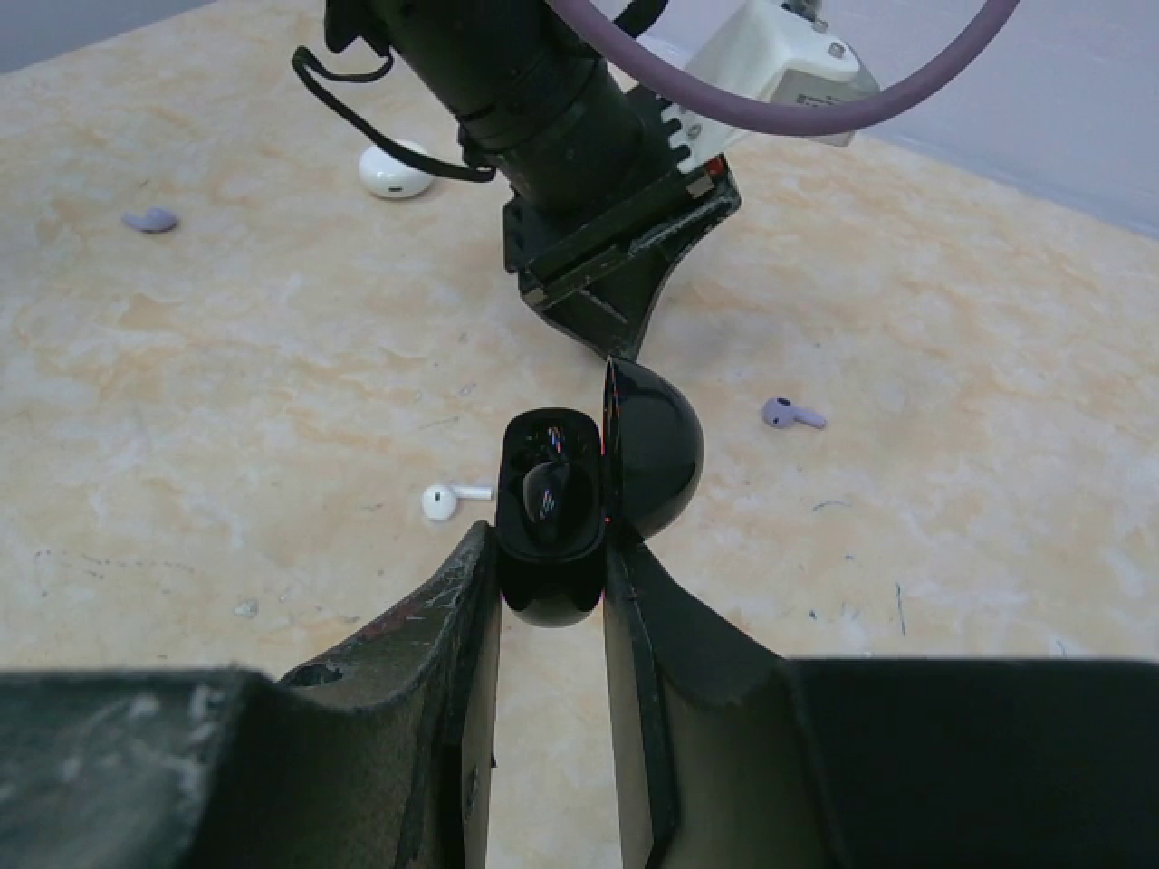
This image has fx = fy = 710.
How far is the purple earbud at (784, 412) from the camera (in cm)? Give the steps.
Actual size: about 2.9 cm
Endpoints: (761, 412), (817, 412)
Size in pixels = 817 - 761 = 56 px
Distance from the camera = focal length * actual size / size in pixels = 710 * 2.9 / 56 = 36.8 cm
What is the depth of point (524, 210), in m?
0.308
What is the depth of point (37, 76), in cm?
54.6
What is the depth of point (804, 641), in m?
0.290
